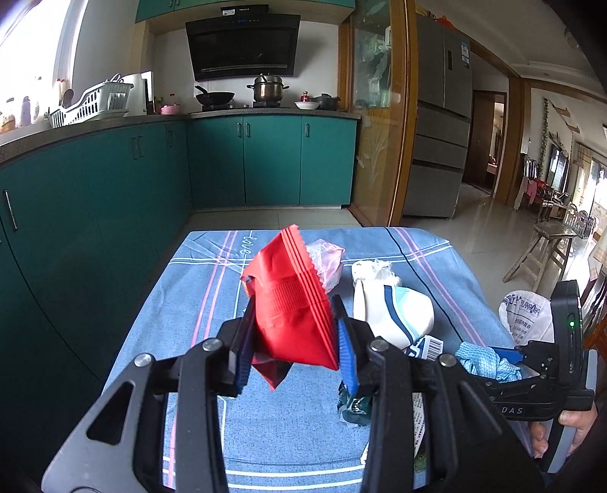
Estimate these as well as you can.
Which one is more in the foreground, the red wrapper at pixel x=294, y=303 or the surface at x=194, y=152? red wrapper at pixel x=294, y=303
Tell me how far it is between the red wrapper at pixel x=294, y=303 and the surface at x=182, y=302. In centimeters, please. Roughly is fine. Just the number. 24
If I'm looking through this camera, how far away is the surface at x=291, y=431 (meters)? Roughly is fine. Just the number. 0.15
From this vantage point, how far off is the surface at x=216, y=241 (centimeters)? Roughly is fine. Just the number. 43
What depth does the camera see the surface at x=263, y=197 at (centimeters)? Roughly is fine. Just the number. 175
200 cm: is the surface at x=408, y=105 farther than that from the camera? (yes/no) No.
